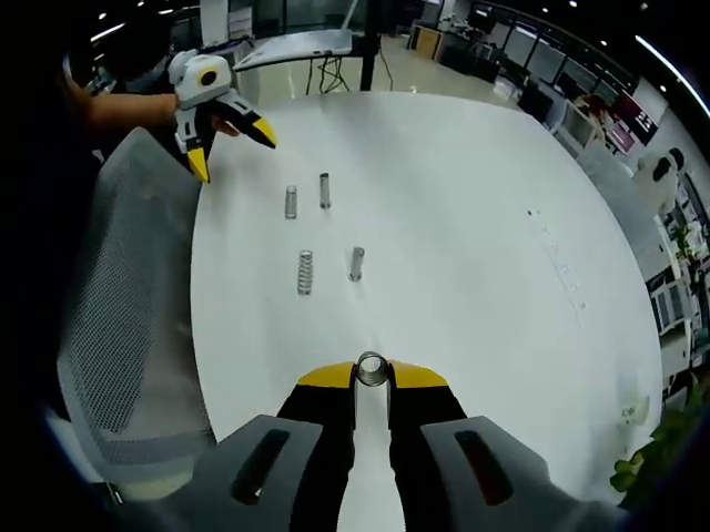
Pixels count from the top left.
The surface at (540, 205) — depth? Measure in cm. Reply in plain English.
The range from the camera to the surface at (540, 205) is 39.4 centimeters.
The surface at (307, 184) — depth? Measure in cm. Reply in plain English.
The range from the camera to the surface at (307, 184) is 34.0 centimeters.
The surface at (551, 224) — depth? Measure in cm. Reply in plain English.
The range from the camera to the surface at (551, 224) is 37.3 centimeters.
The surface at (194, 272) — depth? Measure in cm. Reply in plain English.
The range from the camera to the surface at (194, 272) is 25.6 centimeters.
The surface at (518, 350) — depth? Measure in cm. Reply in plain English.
The range from the camera to the surface at (518, 350) is 24.9 centimeters.
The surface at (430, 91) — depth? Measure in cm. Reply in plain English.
The range from the camera to the surface at (430, 91) is 227.9 centimeters.
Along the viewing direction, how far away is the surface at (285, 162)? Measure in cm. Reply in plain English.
By my estimate, the surface at (285, 162) is 36.1 centimeters from the camera.
